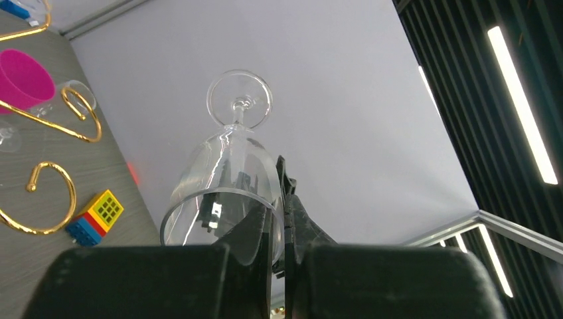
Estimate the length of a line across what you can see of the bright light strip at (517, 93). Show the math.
Physical size ≈ 114.7 cm
Endpoints: (492, 28), (551, 183)
Apparent size = √((551 − 492)² + (183 − 28)²) = 166 px
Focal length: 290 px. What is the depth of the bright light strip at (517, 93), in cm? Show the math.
Depth = focal length × physical size ÷ apparent size = 290 × 114.7 ÷ 166 = 200.4 cm
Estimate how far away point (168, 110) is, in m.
0.881
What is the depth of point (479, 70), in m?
2.163
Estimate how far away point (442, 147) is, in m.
0.859
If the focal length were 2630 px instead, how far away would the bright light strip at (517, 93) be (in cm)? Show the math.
Depth = focal length × physical size ÷ apparent size = 2630 × 114.7 ÷ 166 = 1817.2 cm
